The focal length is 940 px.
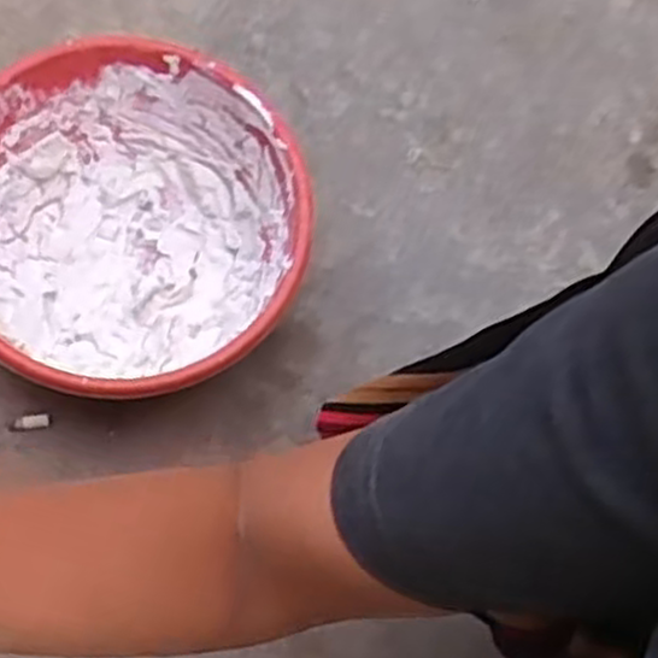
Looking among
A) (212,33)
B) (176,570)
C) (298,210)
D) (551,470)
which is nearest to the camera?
(551,470)

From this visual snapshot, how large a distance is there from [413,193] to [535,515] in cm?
53.8

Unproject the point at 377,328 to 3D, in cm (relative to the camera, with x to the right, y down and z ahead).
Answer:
(3.7, 0.1, 75.3)

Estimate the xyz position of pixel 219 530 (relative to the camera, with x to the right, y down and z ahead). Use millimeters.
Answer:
(-40, 74, 337)

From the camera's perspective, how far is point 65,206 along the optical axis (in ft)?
2.409

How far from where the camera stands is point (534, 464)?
286 millimetres

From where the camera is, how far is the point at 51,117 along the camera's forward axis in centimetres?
71.8

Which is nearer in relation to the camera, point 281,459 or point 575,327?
point 575,327

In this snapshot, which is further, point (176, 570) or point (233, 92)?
point (233, 92)

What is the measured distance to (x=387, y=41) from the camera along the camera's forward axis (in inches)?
33.79

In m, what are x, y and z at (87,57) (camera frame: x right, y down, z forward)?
(-0.174, -0.193, 0.690)

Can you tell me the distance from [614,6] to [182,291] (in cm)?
47.1

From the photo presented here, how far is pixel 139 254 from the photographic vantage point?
2.401ft

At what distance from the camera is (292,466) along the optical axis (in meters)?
0.351

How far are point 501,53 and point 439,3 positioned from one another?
73mm

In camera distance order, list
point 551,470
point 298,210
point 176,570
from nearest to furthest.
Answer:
point 551,470 < point 176,570 < point 298,210

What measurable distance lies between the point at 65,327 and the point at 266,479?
394 mm

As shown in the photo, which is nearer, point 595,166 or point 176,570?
point 176,570

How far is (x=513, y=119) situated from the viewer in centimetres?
84.5

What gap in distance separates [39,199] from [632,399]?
56.6 centimetres

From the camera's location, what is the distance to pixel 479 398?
306mm

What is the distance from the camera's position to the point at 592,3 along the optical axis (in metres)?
0.907

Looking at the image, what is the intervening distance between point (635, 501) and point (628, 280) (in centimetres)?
6.7
